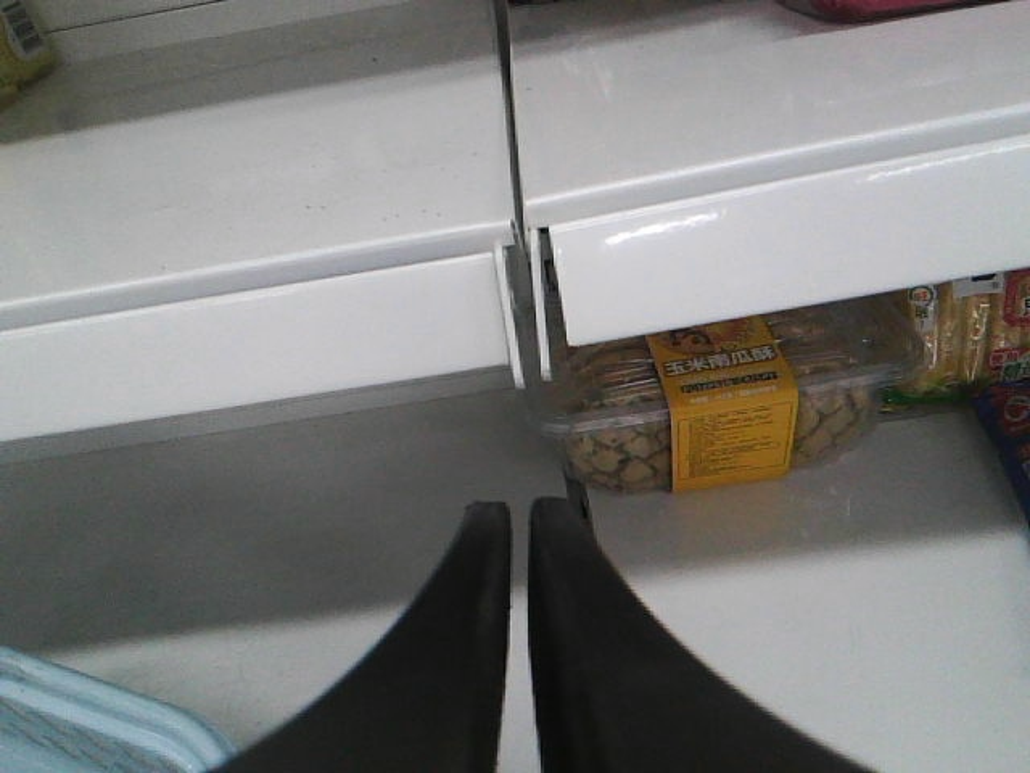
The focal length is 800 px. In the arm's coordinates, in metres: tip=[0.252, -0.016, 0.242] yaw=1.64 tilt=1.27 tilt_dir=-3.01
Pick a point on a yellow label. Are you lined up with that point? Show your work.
Yellow label: pixel (728, 379)
Going straight down, the gripper lands: below the image
Error right in the image ~ 0.090 m
Error up in the image ~ 0.280 m
Image right, in the arm's axes = (cos(yaw), sin(yaw)) = (cos(1.64), sin(1.64)) = (-0.069, 0.998)
Image up, in the arm's axes = (-sin(yaw), cos(yaw)) = (-0.998, -0.069)
Move = error right * image right + error up * image up = 0.090 * (-0.069, 0.998) + 0.280 * (-0.998, -0.069) = (-0.286, 0.070) m
New position = tip + move = (0.252, -0.016) + (-0.286, 0.070) = (-0.034, 0.054) m
Length of the move = sqrt((-0.286)**2 + 0.070**2) = 0.294 m
Lined up (within 0.02 m)? 0.294 >= 0.02, so no
